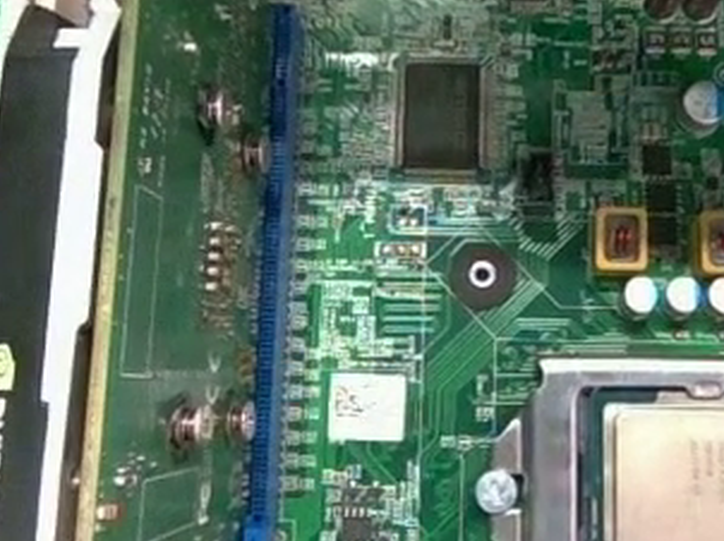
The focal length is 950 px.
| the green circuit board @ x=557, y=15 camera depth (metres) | 0.17 |
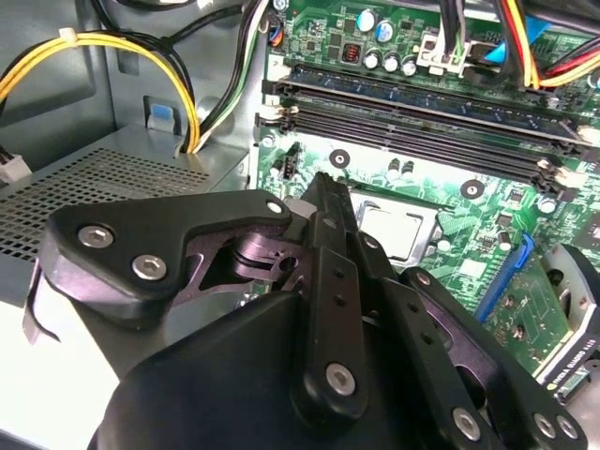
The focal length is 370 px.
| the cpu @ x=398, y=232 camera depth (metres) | 0.22 |
